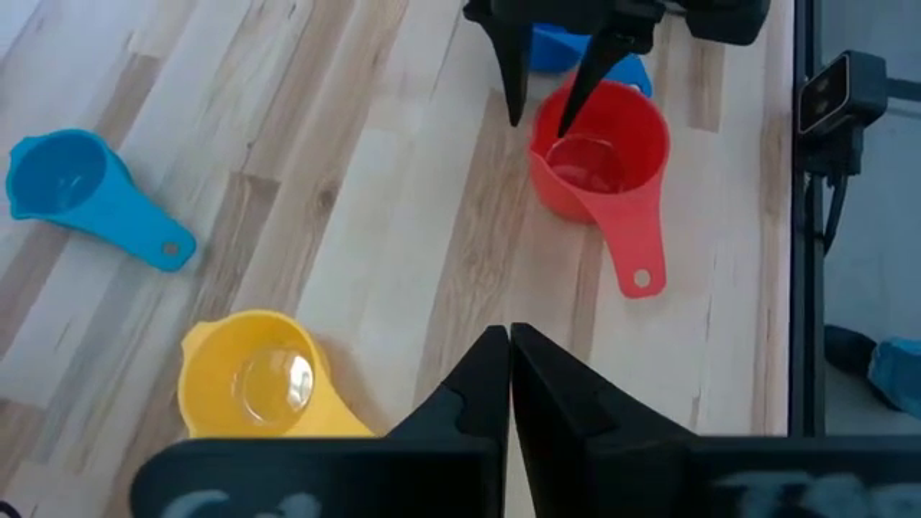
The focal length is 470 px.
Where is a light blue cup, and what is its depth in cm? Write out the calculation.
Position in the image: (72, 189)
Edges: (12, 161), (169, 216)
Span in the image = sqrt((169 - 12)^2 + (216 - 161)^2) = 166 px
Physical span ≈ 11.1 cm
Depth = focal length * physical span / span in the image = 470 * 11.1 / 166 = 31.4 cm
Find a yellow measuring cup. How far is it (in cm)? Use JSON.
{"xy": [256, 393], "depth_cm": 29.2}
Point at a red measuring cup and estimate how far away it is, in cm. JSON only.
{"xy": [599, 166], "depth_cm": 33.7}
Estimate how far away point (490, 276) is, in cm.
31.7
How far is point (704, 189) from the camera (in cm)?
33.7
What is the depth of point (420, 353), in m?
0.30
